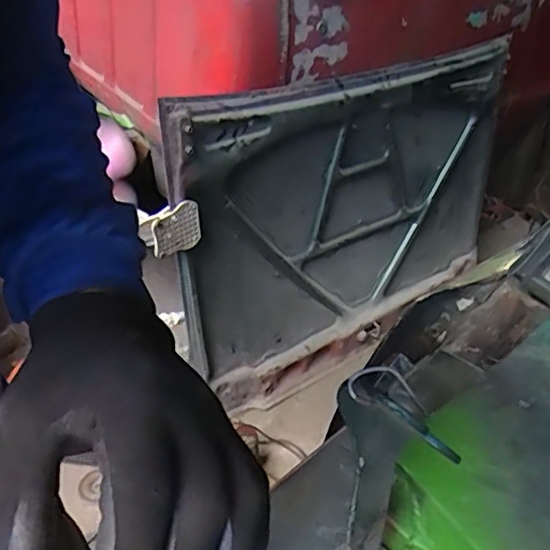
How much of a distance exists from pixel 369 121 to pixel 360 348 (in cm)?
73.8

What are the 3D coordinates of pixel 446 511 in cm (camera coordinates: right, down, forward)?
(8.2, 11.3, 28.1)

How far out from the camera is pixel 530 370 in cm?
36.4

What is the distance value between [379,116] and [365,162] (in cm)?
12.5

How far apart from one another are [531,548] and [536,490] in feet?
0.116

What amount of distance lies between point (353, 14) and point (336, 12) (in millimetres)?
39

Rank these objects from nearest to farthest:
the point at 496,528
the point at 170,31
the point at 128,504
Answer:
1. the point at 128,504
2. the point at 496,528
3. the point at 170,31

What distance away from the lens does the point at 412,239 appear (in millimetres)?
1910

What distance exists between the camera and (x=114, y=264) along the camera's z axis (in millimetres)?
328

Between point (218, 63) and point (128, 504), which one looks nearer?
point (128, 504)

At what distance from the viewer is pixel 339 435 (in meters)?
0.349

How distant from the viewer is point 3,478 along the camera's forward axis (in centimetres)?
22.9

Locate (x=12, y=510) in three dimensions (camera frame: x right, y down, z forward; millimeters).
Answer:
(-96, 86, 219)

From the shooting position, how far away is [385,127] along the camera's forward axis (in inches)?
61.29

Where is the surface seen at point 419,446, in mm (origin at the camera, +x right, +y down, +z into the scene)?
(77, 91, 313)

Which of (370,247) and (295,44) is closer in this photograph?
(295,44)

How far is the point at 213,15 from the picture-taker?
1.243 metres

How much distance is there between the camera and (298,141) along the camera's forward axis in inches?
55.96

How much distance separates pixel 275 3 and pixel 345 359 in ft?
3.543

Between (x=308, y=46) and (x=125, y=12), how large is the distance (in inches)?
21.90

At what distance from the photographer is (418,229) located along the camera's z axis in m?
1.896

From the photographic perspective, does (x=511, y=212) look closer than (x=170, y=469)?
No

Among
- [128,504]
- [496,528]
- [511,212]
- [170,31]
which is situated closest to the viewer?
[128,504]
